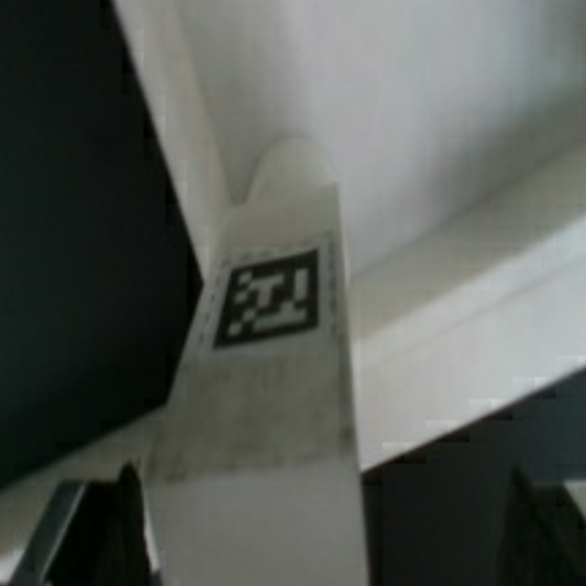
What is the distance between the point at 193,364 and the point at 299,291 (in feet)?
0.074

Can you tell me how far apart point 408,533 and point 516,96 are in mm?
106

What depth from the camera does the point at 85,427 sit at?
0.178 m

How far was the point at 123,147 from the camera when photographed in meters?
0.147

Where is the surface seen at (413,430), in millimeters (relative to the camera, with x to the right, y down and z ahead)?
(38, 24, 134)

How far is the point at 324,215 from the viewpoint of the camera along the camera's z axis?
0.105 meters

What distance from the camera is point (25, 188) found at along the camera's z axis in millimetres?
153

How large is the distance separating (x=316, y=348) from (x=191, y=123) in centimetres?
6.6

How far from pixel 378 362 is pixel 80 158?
108mm

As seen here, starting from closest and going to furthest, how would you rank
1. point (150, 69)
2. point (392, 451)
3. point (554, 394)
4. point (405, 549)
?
point (150, 69)
point (392, 451)
point (554, 394)
point (405, 549)

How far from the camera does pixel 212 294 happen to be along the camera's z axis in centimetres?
9.3

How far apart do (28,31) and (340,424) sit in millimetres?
132

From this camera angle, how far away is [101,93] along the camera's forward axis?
0.469ft

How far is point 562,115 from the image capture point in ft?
0.438

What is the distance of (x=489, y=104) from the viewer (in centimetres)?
13.4

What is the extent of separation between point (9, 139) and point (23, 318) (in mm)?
40

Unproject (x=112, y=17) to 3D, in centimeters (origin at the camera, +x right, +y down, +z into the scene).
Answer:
(-5.7, -4.9, 13.7)

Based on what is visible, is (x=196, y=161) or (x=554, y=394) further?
(x=554, y=394)

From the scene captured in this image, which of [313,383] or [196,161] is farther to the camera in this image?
[196,161]

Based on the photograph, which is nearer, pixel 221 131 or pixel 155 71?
pixel 155 71

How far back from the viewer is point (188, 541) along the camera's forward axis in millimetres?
66

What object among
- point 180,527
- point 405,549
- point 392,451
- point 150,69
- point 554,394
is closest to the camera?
point 180,527

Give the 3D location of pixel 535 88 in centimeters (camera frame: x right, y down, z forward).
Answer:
(7.5, -3.6, 13.2)
